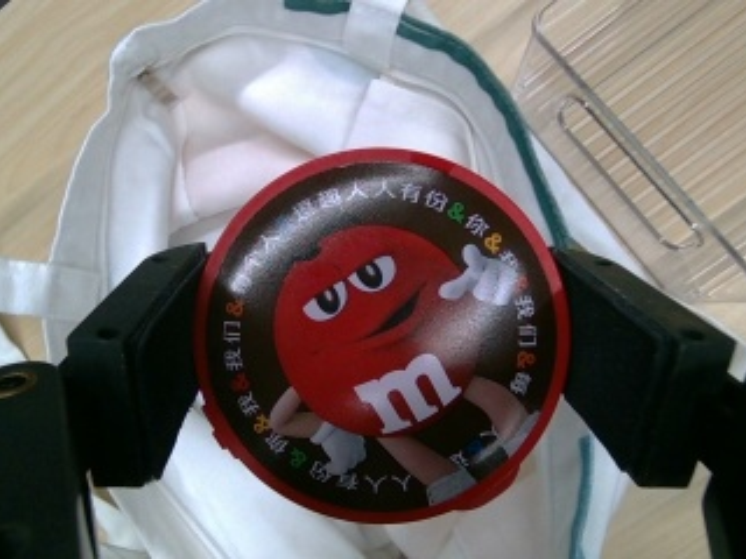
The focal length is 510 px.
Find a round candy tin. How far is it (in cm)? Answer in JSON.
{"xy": [381, 320], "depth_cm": 8.9}
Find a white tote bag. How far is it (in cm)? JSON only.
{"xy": [257, 85], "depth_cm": 26.6}
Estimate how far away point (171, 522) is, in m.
0.24
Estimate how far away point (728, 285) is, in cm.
25.9
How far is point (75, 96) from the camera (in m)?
0.34
